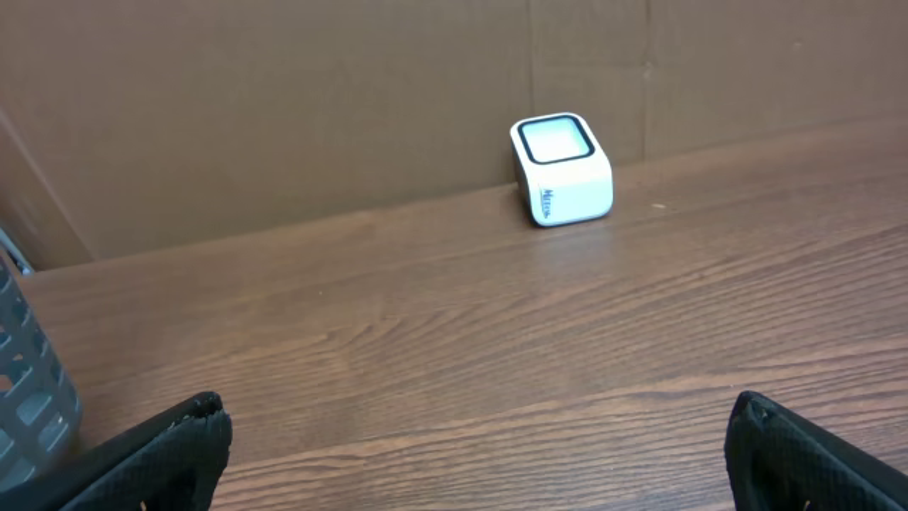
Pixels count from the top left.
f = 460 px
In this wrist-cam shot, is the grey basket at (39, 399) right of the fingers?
No
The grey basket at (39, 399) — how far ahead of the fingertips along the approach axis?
Approximately 0.128 m
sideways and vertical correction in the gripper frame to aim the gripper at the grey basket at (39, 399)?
Left by 0.239 m, down by 0.117 m
